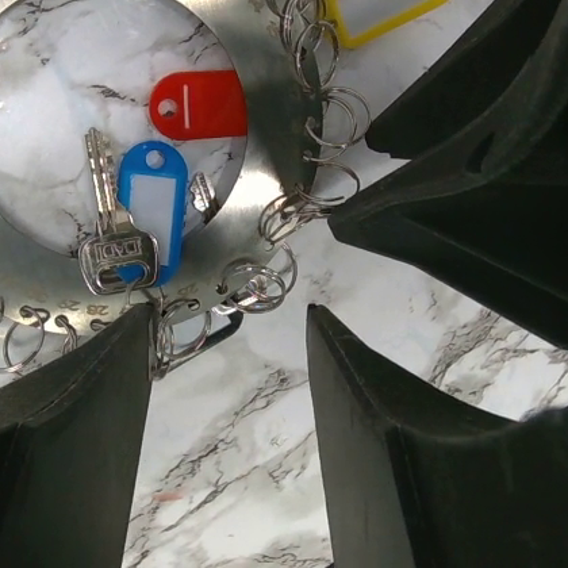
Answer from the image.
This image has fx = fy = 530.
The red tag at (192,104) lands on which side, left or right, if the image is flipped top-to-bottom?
left

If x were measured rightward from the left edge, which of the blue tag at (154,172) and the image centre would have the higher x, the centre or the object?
the centre

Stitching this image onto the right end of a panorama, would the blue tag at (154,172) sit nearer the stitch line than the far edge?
yes

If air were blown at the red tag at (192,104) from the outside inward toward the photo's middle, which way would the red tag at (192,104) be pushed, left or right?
right

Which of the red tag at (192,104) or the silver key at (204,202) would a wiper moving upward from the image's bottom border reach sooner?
the silver key

